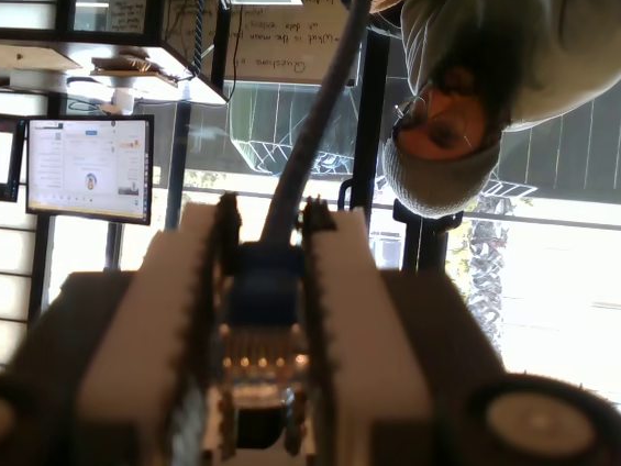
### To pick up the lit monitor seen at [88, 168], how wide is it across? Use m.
0.31

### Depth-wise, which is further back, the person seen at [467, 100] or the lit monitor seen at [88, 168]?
lit monitor

